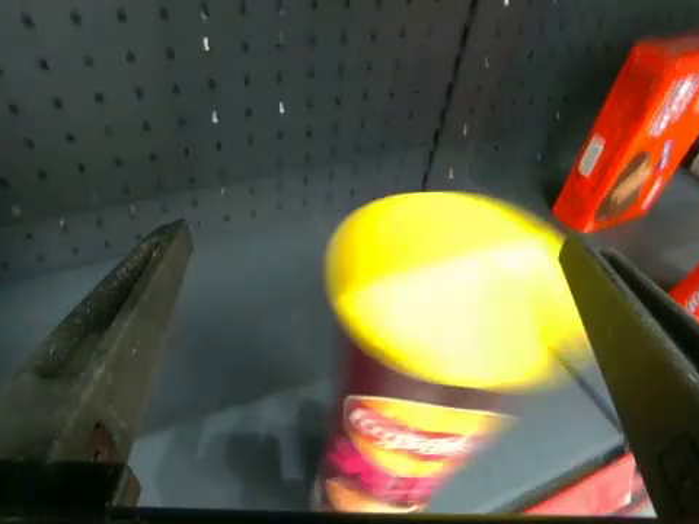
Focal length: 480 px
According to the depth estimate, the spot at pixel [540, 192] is 53.5 cm from the camera.
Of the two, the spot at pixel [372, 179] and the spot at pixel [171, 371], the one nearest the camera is the spot at pixel [171, 371].
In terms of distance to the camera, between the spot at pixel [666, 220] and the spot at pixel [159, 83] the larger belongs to the spot at pixel [666, 220].
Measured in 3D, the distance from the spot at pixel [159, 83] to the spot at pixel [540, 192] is 40.7 cm.
